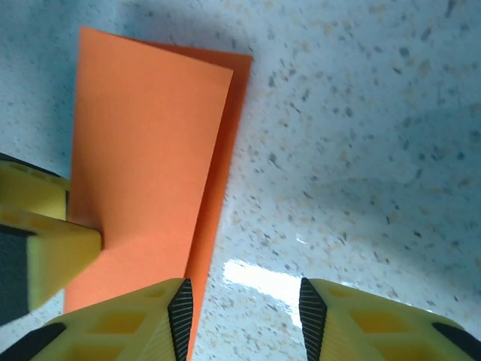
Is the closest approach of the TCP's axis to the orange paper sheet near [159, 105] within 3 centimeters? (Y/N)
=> N
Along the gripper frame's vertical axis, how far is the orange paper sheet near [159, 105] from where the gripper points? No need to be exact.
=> 0.05 meters up
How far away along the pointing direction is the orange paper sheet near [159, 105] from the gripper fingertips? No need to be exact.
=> 0.06 meters
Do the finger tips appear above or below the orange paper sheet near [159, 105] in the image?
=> below
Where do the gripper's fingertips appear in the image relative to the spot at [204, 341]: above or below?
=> above
